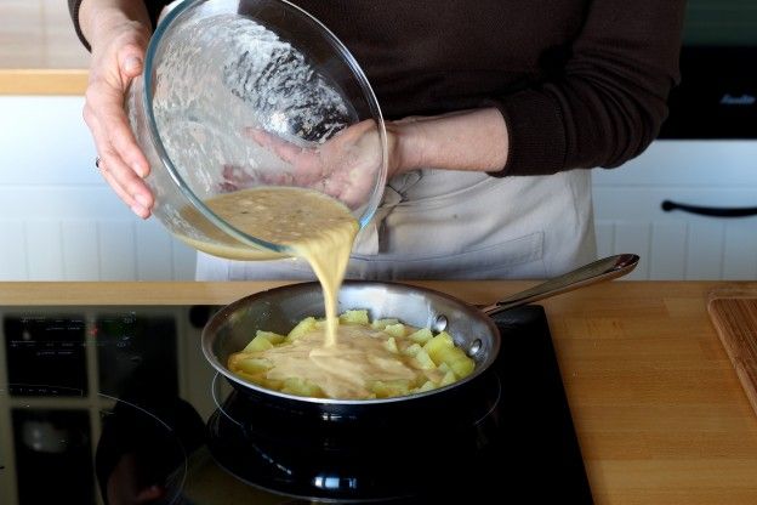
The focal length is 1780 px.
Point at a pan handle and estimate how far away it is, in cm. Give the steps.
Position in the image: (569, 282)
Opposite edges: (484, 311), (638, 257)
Apparent size = √((638 − 484)² + (311 − 257)²) = 163 px
Actual size ≈ 13.1 cm
Depth = focal length × actual size ÷ apparent size = 1780 × 13.1 ÷ 163 = 143.1 cm
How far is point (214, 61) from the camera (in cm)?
138.8
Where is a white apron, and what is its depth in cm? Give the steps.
Position in the image: (455, 232)
Opposite edges: (197, 268), (590, 210)
Apparent size = √((590 − 197)² + (268 − 210)²) = 397 px
Actual size ≈ 38.3 cm
Depth = focal length × actual size ÷ apparent size = 1780 × 38.3 ÷ 397 = 171.7 cm
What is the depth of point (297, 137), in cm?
145.1
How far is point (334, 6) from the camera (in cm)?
162.6
